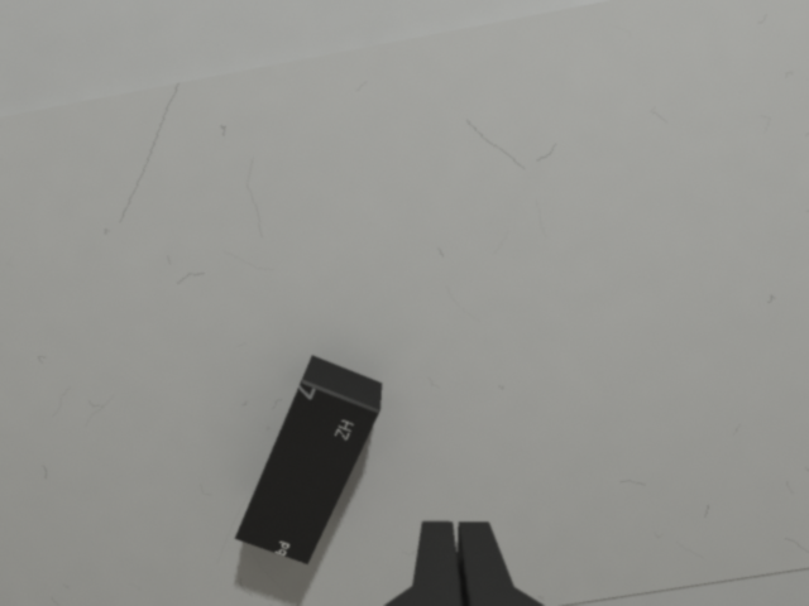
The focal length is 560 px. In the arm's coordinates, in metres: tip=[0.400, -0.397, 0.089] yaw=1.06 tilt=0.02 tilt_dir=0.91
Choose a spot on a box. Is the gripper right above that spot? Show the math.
Box: at (311, 460)
Where the gripper would land: (429, 379)
Gap right in the picture ≈ -0.041 m
Gap up in the picture ≈ -0.019 m
Picture right, in the arm's axes = (cos(yaw), sin(yaw)) = (cos(1.06), sin(1.06)) = (0.489, 0.872)
Picture up, in the arm's axes = (-sin(yaw), cos(yaw)) = (-0.872, 0.489)
Move = gap right × picture right + gap up × picture up = -0.041 × (0.489, 0.872) + (-0.019) × (-0.872, 0.489) = (-0.003, -0.045) m
Goal = tip + move = (0.400, -0.397) + (-0.003, -0.045) = (0.397, -0.442) m
Distance to move = √((-0.003)² + (-0.045)²) = 0.045 m
Lined up (within 0.02 m)? 0.045 ≥ 0.02, so no
